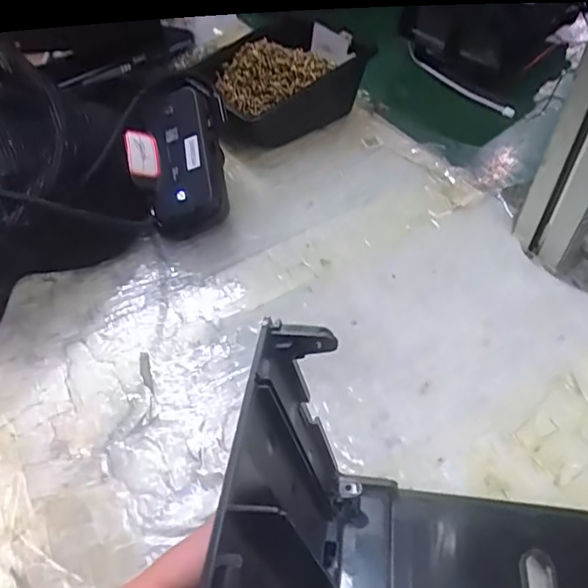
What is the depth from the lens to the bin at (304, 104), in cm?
47.0
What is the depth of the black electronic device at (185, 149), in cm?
38.8
